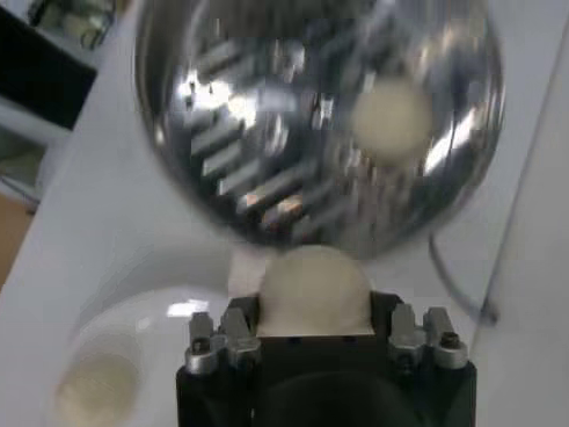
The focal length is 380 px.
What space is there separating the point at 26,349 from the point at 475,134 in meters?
0.551

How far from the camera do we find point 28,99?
899 mm

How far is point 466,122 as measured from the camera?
1.102ft

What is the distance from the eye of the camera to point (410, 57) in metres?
0.365

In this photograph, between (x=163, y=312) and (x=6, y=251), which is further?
(x=6, y=251)

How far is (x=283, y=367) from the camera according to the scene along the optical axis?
5.89 inches

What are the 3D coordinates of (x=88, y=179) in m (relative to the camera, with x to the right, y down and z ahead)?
(-0.247, -0.043, 0.496)

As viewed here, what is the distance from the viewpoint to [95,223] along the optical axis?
491 mm

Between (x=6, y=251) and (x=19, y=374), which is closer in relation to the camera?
(x=19, y=374)

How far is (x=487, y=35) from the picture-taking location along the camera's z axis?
1.024 ft

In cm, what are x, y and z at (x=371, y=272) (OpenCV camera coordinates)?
(11.9, 7.9, 51.2)

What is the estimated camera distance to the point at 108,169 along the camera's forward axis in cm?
49.9

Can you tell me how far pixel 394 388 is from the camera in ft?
0.442

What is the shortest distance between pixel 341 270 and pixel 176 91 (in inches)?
8.95

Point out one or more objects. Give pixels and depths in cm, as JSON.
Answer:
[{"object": "steamer", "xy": [314, 117], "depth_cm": 37.2}]

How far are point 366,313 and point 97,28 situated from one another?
3.907 ft

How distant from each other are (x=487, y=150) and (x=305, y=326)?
21.3cm
